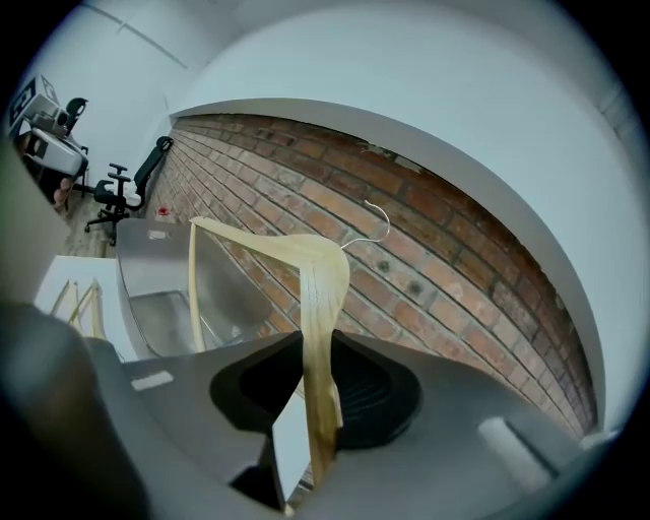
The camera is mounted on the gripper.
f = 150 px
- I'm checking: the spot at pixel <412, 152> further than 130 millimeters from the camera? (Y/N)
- Y
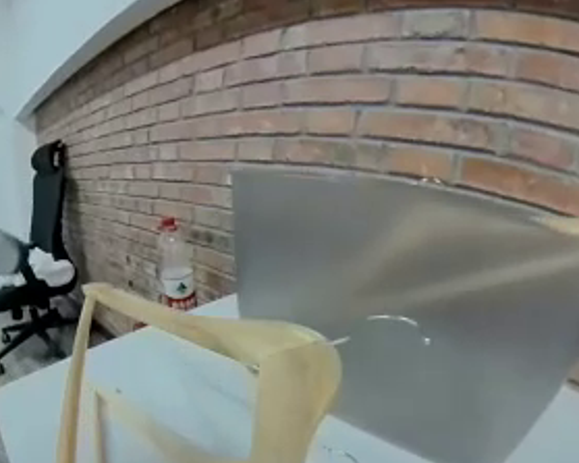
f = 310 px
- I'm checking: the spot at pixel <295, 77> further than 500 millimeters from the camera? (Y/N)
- Y
